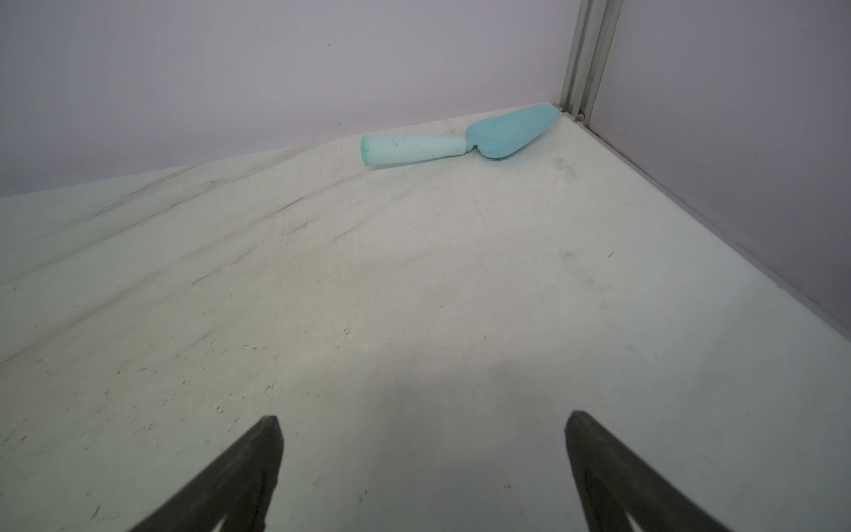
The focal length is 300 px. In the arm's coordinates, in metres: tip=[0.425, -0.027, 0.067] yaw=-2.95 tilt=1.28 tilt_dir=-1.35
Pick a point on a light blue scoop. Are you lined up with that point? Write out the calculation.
Light blue scoop: at (459, 142)
Spot straight below the gripper: (431, 476)
Error right in the picture ≈ 0.033 m
Error up in the picture ≈ 0.257 m
Picture right, in the arm's axes = (cos(yaw), sin(yaw)) = (cos(-2.95), sin(-2.95)) = (-0.982, -0.190)
Picture up, in the arm's axes = (-sin(yaw), cos(yaw)) = (0.190, -0.982)
Move = error right · picture right + error up · picture up = 0.033 · (-0.982, -0.190) + 0.257 · (0.190, -0.982) = (0.016, -0.259) m
New position = tip + move = (0.425, -0.027) + (0.016, -0.259) = (0.441, -0.286) m
Distance to move = √(0.016² + (-0.259)²) = 0.259 m
Lined up (within 0.02 m)? 0.259 ≥ 0.02, so no
